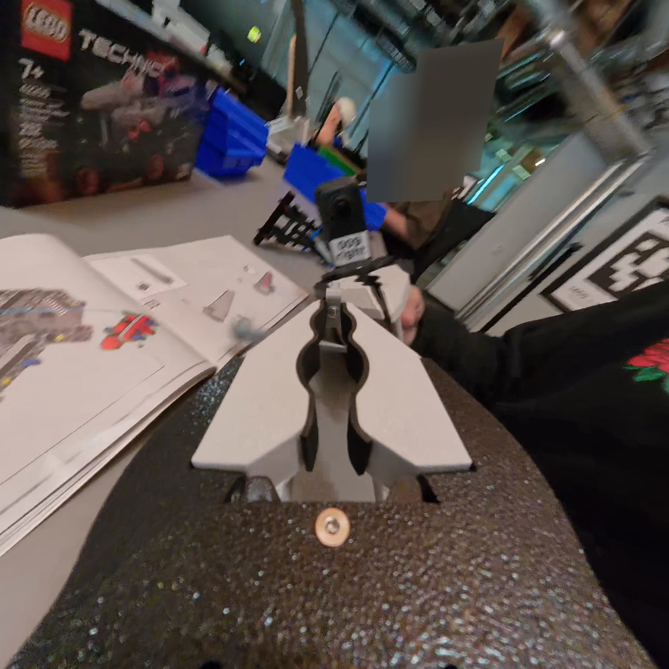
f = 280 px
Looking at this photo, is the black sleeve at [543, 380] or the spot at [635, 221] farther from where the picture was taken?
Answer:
The spot at [635, 221]
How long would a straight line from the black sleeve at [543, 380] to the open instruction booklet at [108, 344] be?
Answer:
421 millimeters
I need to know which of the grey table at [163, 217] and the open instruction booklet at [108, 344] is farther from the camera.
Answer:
The grey table
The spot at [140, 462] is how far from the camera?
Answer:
64 millimeters
